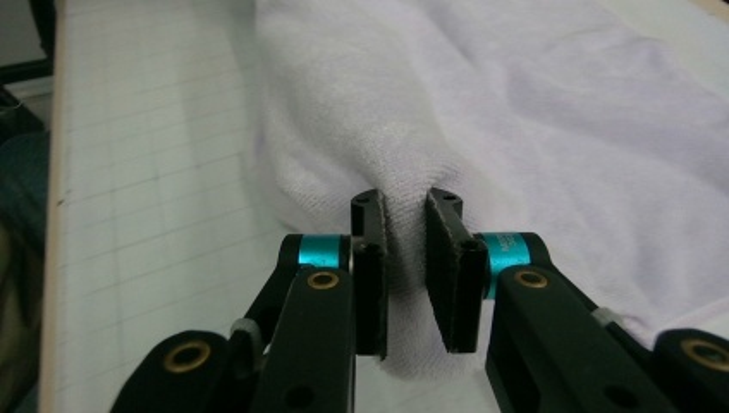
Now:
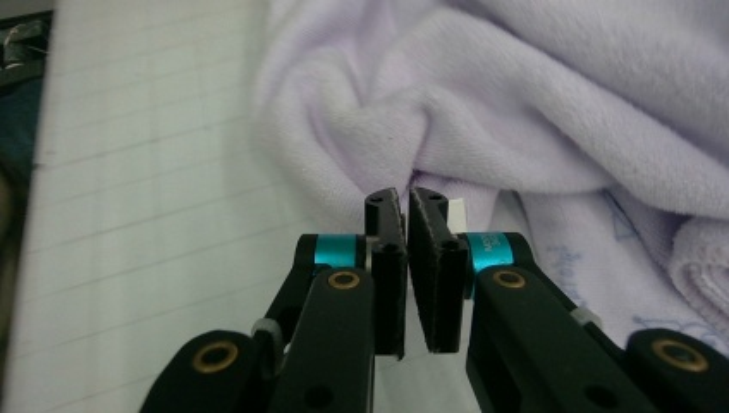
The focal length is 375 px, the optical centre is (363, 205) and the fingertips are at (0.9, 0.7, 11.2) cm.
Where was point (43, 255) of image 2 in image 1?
[70, 269]
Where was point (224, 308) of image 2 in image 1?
[223, 314]
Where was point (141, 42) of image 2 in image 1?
[138, 103]
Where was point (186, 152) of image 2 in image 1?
[182, 186]
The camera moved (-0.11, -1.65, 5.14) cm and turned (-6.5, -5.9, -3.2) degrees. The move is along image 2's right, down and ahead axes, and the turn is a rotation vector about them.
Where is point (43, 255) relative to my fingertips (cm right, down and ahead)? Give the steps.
Same point in image 1: (70, 269)
Lens distortion: small
Without the rotation = (70, 269) rotated by (6.5, 5.9, 3.2) degrees = (129, 209)
Disparity in x = 129 - 43 = 86 px
Pixels from centre = 129 - 363 = -234 px
Depth = (focal length · move right - pixels from centre · move ahead) / disparity = (375 · (-0.11) - (-234) · 5.14) / 86 = (-41.25 - (-1202.76)) / 86 = 1161.51 / 86 = 13.5 cm
Right of the camera ≈ -11.7 cm
Down from the camera ≈ 1.8 cm
From the fingertips = (right, down, depth) - fingertips = (-11.7, 1.8, 13.5) - (0.9, 0.7, 11.2) = (-12.6, 1.1, 2.3) cm
If I closed now, would that point be between the fingertips? no
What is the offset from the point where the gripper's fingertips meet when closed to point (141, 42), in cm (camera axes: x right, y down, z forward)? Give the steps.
Same point in image 1: (138, 103)
Lens distortion: small
Without the rotation = (138, 103) rotated by (6.5, 5.9, 3.2) degrees = (187, 51)
Disparity in x = 187 - 141 = 46 px
Pixels from centre = 187 - 363 = -176 px
Depth = (focal length · move right - pixels from centre · move ahead) / disparity = (375 · (-0.11) - (-176) · 5.14) / 46 = (-41.25 - (-904.64)) / 46 = 863.39 / 46 = 18.8 cm
Right of the camera ≈ -11.3 cm
Down from the camera ≈ -8.3 cm
From the fingertips = (right, down, depth) - fingertips = (-11.3, -8.3, 18.8) - (0.9, 0.7, 11.2) = (-12.2, -9.0, 7.6) cm
If I closed now, would that point be between the fingertips? no
